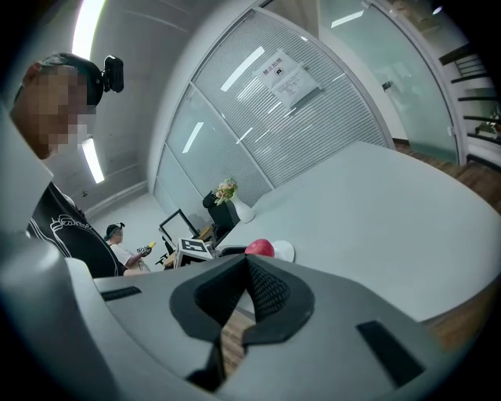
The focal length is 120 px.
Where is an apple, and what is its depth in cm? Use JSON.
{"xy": [261, 247], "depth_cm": 27.4}
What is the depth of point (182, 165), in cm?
178.2
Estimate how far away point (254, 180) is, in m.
1.294
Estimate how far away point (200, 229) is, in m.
2.466
